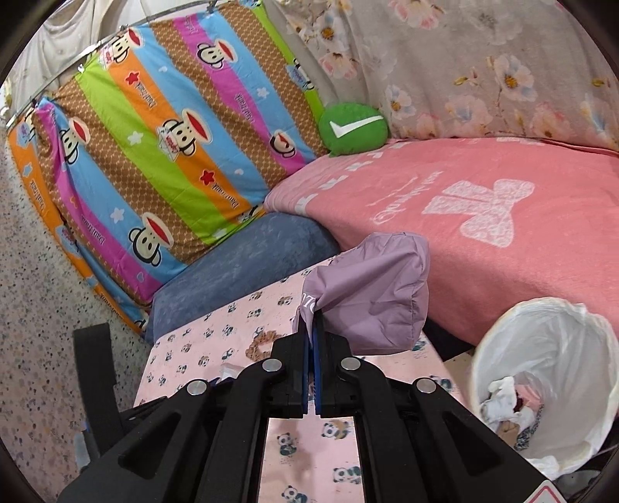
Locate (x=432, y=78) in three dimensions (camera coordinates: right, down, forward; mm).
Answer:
(466, -696, 629)

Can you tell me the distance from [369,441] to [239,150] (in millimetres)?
1058

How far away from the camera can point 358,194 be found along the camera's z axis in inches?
26.25

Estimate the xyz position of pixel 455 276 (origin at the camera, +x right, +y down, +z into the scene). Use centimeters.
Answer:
(25.4, 2.8, 36.6)

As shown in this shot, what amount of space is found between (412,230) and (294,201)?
543mm

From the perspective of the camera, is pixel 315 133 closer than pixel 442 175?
No

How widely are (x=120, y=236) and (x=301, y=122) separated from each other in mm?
971

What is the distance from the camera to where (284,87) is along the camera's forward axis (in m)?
0.926

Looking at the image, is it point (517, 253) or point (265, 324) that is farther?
point (265, 324)

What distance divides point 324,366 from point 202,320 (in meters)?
0.582

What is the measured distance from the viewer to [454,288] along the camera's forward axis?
0.381m

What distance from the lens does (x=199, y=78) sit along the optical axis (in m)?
0.695

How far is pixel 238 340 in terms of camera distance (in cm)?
45.2

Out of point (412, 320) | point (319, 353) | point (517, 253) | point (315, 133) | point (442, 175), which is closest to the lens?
point (319, 353)

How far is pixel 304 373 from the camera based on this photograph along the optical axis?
8.1cm

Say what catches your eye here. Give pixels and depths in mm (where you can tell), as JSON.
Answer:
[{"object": "purple drawstring bag", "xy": [375, 294], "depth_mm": 120}, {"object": "striped monkey quilt", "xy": [174, 135], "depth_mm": 734}, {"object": "green pillow", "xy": [352, 129], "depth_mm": 1034}, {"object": "white liner", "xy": [542, 329]}, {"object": "pink blanket", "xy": [483, 217], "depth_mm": 358}]

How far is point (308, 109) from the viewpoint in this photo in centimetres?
104.0

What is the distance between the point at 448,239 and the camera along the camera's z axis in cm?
36.6
